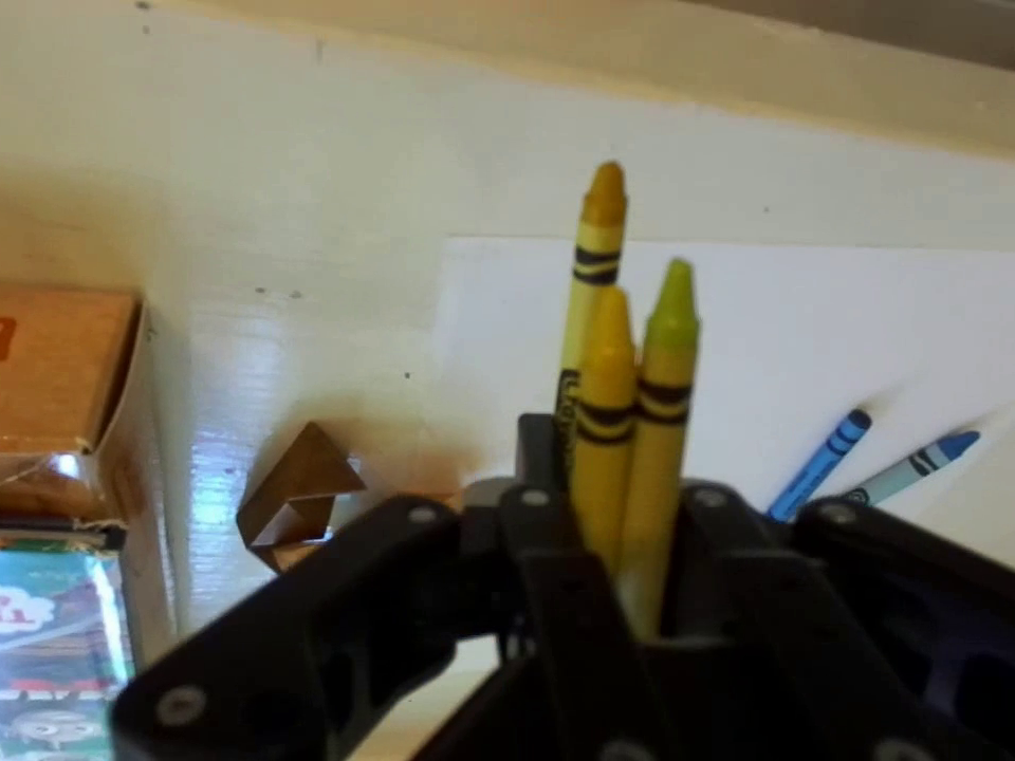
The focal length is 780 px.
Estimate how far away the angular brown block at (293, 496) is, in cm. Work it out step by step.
Physical size ≈ 2.6 cm
Endpoints: (268, 475), (328, 524)
Size in the image = √((328 - 268)² + (524 - 475)²) = 77 px
Depth = focal length · physical size / size in the image = 780 · 2.6 / 77 = 26.3 cm
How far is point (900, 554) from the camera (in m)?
0.11
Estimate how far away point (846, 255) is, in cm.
21.6
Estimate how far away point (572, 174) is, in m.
0.19
